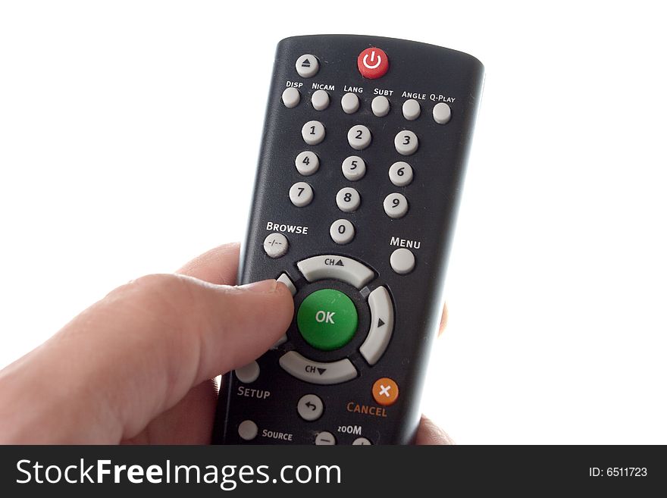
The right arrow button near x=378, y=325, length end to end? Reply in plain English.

Estimated 19 mm.

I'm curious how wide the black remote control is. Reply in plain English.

It measures about 50 mm.

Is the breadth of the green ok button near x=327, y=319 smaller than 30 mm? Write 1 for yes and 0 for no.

1

